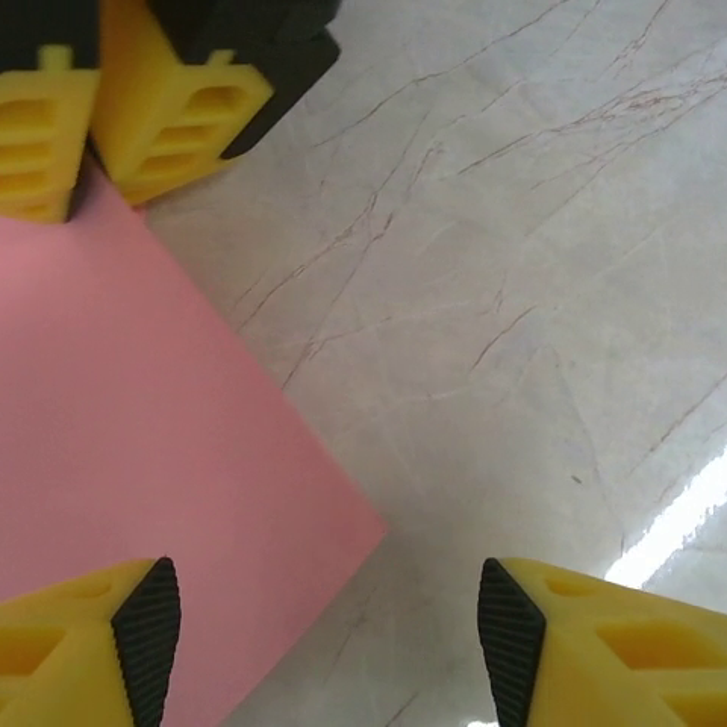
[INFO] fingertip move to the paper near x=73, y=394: Left by 6 cm, up by 1 cm, forward by 5 cm.
